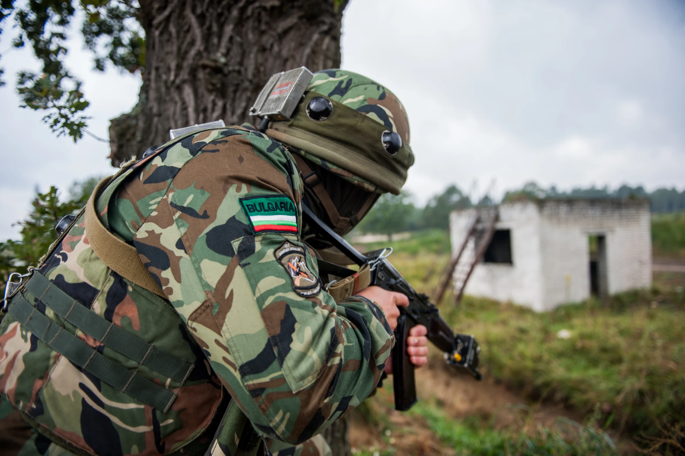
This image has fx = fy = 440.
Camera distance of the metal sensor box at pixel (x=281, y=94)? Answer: 72.1 cm
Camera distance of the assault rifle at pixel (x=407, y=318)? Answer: 83.0 cm
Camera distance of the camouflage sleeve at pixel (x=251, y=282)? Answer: 46.2 cm
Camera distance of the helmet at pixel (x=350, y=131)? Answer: 70.8 cm
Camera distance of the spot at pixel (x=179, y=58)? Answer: 95.9 cm
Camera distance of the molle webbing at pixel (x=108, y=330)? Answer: 50.5 cm
